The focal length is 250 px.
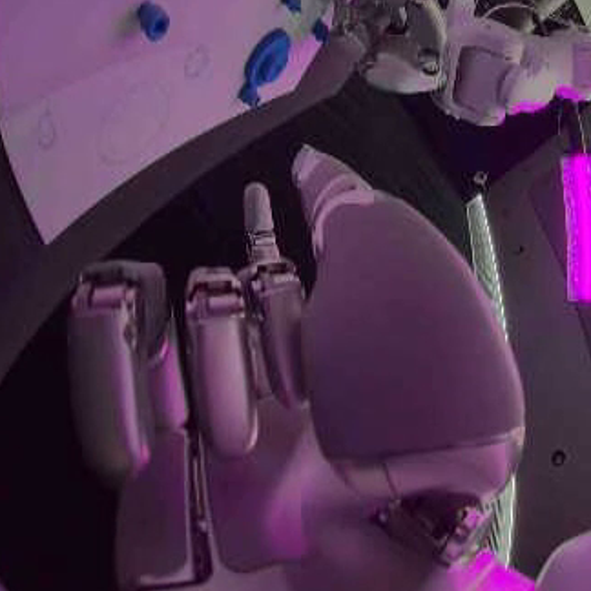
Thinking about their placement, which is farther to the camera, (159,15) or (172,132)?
(172,132)

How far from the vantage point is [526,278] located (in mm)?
1410

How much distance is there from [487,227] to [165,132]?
2664mm

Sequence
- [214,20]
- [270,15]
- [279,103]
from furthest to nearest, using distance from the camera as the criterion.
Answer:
[279,103], [270,15], [214,20]

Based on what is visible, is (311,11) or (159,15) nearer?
(159,15)

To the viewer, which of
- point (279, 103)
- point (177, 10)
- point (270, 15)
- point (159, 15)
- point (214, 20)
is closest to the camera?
point (159, 15)

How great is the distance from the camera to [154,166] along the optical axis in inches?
8.77

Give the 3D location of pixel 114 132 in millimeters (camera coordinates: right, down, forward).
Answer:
(-132, -85, 132)

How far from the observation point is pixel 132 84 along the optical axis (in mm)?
115

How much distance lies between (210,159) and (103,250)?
0.186m

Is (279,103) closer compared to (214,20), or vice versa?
(214,20)

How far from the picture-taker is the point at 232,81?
0.210 metres

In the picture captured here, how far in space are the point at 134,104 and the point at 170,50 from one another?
0.040 meters

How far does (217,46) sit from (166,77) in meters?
0.049

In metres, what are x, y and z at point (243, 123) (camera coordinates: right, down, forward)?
(-0.085, -0.208, 0.334)

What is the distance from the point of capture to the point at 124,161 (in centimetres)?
16.6

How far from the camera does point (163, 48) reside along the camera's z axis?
113 mm

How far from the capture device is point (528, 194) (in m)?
1.579

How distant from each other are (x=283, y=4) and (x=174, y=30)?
0.119 m

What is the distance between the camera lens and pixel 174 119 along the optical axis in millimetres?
183

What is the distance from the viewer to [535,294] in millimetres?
1303

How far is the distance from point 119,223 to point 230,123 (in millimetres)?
180

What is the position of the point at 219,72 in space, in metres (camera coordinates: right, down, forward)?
(-0.075, -0.161, 0.182)
